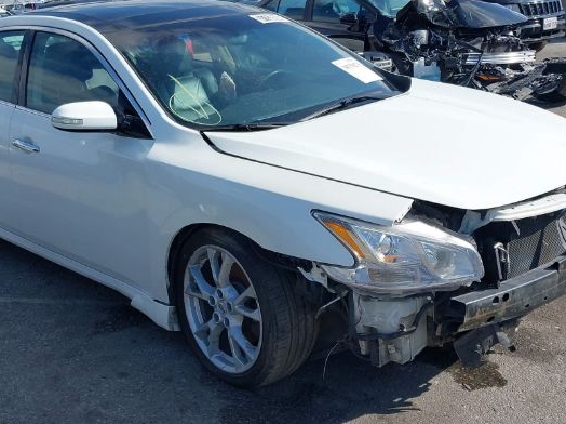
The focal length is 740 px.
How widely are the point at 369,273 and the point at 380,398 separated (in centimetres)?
81

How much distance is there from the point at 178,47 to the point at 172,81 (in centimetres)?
31

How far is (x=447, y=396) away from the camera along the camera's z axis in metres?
3.39

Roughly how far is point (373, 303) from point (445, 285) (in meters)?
0.28

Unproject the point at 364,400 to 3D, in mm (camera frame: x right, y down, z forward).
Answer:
(357, 835, 3366)

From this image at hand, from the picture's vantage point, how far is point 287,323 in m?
3.09

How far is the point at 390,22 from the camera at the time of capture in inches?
369

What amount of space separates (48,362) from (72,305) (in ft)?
2.21

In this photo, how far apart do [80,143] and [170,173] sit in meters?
0.72

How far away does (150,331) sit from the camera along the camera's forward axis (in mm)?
4061

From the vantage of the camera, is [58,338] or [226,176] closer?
[226,176]

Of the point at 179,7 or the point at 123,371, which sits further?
the point at 179,7

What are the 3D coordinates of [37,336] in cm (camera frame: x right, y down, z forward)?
(-137, 70, 404)

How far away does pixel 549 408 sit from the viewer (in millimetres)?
3288

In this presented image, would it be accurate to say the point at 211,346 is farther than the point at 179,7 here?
No

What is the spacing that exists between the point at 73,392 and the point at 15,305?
1.19 m

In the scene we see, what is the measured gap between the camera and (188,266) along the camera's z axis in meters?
3.45

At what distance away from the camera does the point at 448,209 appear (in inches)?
117

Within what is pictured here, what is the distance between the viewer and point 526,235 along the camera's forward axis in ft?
10.3

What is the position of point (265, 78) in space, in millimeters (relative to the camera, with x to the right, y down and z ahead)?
(-97, -723, 3984)

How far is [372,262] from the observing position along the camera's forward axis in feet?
9.34
